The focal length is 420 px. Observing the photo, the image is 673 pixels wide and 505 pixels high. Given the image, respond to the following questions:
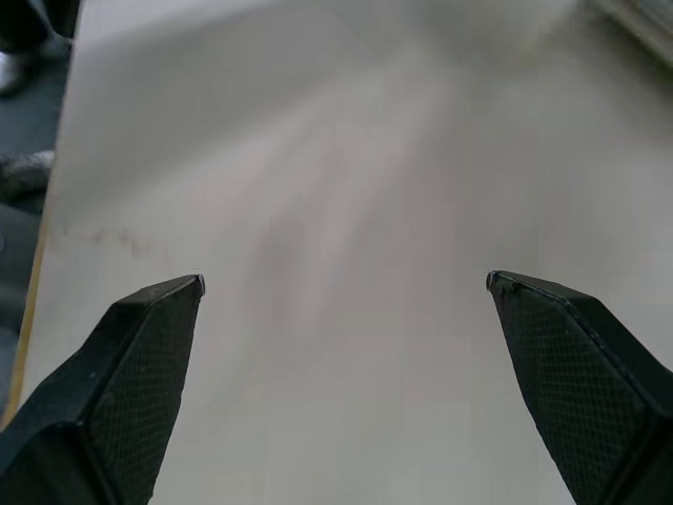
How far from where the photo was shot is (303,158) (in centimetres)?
19.9

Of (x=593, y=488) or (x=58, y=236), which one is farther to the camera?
(x=58, y=236)

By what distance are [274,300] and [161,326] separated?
0.309 feet

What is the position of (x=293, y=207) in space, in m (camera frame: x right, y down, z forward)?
(-0.017, -0.020, 0.188)

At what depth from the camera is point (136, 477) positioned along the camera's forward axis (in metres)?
0.066

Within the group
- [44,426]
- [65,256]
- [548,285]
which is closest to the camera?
[44,426]

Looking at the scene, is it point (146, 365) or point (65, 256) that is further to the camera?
point (65, 256)

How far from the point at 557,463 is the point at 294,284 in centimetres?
11.8

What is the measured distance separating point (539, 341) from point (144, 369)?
7.3 cm

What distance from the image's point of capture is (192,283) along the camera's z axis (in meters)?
0.097

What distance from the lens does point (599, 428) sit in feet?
0.208

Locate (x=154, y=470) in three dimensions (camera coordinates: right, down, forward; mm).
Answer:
(-31, 38, 72)

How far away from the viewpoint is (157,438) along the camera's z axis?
2.87 inches

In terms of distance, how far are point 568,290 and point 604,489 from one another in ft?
0.109

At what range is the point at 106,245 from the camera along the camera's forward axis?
0.169 m

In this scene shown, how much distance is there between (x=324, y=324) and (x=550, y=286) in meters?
0.095

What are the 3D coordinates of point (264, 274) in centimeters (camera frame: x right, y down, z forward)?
(-2.8, 0.9, 17.5)

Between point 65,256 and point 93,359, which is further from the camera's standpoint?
point 65,256

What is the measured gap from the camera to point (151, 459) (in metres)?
0.071

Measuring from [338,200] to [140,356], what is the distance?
0.453 ft

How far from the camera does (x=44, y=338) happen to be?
15.0 centimetres

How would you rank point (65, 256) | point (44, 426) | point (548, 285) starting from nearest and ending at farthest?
point (44, 426) → point (548, 285) → point (65, 256)

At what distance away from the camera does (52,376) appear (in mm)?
61
